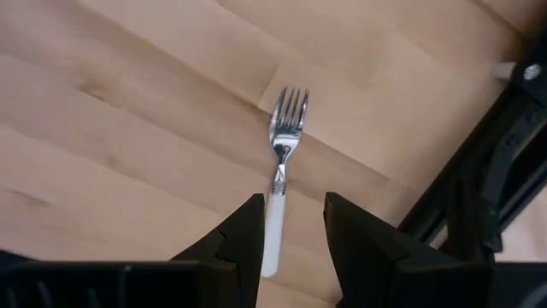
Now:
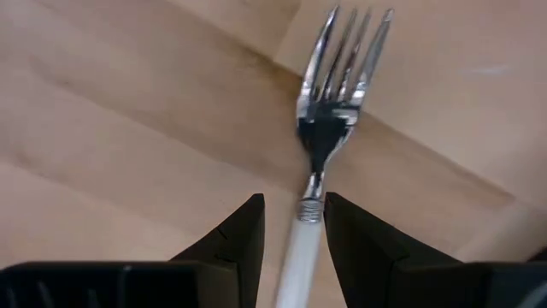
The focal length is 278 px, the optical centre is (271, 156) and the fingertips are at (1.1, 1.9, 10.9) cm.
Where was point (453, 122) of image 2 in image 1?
[349, 138]
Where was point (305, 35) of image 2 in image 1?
[272, 97]
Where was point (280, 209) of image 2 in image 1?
[261, 188]
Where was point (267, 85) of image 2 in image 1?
[255, 119]
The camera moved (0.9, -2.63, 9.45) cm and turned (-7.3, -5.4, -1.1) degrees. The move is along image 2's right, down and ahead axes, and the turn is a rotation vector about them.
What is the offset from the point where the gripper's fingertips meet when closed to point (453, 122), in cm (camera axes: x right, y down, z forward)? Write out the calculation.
Match in image 1: (349, 138)
Lens distortion: small
With the camera's turn undone = (349, 138) rotated by (7.3, 5.4, 1.1) degrees = (380, 103)
Shift in x = 380 - 453 = -73 px
Pixels from centre = 380 - 271 = 109 px
Depth = (focal length · move right - pixels from centre · move ahead) / shift = (278 · 0.9 - 109 · 9.45) / (-73) = (250.2 - 1030.05) / (-73) = -779.85 / (-73) = 10.7 cm
Right of the camera = (x - centre x) · depth / focal length = (453 - 271) · 10.7 / 278 = 7.0 cm
Down from the camera = (y - centre y) · depth / focal length = (122 - 156) · 10.7 / 278 = -1.3 cm
From the fingertips = (right, down, depth) - fingertips = (7.0, -1.3, 10.7) - (1.1, 1.9, 10.9) = (5.9, -3.2, -0.2) cm
Would the fingertips close on that exact spot? no
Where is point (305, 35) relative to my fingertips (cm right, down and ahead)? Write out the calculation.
Match in image 1: (272, 97)
Lens distortion: small, but the point shifts too little to triangulate reliably
Depth by eye ≈ 9.4 cm
Right of the camera = (x - centre x) · depth / focal length = (305 - 271) · 9.4 / 278 = 1.1 cm
Down from the camera = (y - centre y) · depth / focal length = (35 - 156) · 9.4 / 278 = -4.1 cm
From the fingertips = (right, down, depth) - fingertips = (1.1, -4.1, 9.4) - (1.1, 1.9, 10.9) = (0.0, -6.0, -1.5) cm
Would the fingertips close on that exact spot? no
